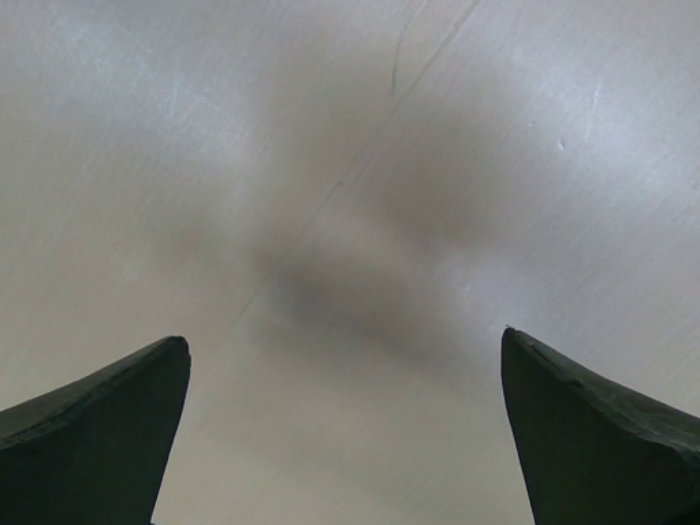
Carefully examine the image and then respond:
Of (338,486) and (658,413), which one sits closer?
(658,413)

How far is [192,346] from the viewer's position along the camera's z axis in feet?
0.66

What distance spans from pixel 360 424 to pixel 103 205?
0.401 ft

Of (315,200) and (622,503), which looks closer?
(622,503)

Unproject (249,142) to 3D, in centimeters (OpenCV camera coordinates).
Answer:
(-3.1, -3.7, 17.1)

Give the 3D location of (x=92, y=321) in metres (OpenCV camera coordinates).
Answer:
(-0.094, 0.022, 0.199)

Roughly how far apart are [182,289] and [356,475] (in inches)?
4.04

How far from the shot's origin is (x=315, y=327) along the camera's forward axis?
0.19m

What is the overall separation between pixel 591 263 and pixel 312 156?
0.10 meters

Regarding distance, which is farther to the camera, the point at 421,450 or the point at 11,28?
the point at 421,450

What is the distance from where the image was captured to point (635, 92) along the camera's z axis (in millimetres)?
158

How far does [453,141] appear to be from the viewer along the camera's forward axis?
0.548ft

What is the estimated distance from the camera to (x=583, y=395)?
9.5 centimetres

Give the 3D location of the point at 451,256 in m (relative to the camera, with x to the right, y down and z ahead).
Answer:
(0.034, -0.002, 0.181)

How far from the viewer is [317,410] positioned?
0.21m

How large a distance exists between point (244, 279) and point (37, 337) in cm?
8.4

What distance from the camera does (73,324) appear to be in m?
0.20

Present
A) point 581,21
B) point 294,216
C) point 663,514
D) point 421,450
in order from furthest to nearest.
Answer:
point 421,450 → point 294,216 → point 581,21 → point 663,514

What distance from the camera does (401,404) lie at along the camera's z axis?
204 millimetres

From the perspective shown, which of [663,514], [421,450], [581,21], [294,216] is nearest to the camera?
[663,514]

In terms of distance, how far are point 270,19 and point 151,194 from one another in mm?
67

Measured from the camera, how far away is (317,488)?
22.3 centimetres

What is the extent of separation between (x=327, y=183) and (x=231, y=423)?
104 mm
